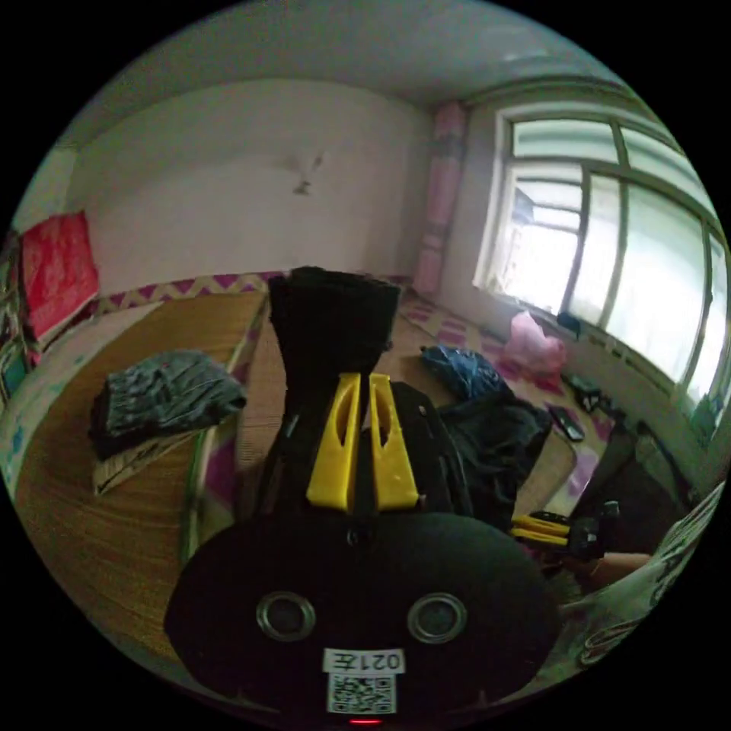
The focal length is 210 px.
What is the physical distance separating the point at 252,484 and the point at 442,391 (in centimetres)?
70.2

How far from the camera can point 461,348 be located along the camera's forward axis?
1.258 meters

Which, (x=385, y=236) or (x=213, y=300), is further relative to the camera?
(x=385, y=236)

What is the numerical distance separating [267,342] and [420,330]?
949 mm

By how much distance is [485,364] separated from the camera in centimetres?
91.0

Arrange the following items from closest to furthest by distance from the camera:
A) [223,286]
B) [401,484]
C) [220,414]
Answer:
[401,484] < [220,414] < [223,286]

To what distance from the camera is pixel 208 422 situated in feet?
1.526

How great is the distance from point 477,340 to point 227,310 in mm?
1849

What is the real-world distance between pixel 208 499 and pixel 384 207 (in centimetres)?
253.4

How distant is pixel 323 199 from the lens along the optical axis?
160.5 centimetres

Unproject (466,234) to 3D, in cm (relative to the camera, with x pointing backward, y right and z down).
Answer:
(-168.8, 91.0, -130.5)

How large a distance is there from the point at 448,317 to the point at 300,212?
5.579ft

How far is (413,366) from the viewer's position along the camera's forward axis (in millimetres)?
952

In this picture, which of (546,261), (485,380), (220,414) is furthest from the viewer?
(546,261)

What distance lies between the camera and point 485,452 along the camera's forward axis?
0.529 m

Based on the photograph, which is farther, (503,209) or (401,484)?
(503,209)

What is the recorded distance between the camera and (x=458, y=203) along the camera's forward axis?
1636 millimetres

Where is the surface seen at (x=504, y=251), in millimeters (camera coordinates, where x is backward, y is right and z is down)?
(-1581, 1238, -1113)

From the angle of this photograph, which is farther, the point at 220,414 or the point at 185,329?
the point at 185,329

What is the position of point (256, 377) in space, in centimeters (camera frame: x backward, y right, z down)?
(-73.5, -42.8, 2.1)

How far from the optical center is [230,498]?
1.208ft

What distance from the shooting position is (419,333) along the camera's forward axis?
136.6cm

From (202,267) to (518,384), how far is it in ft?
8.719
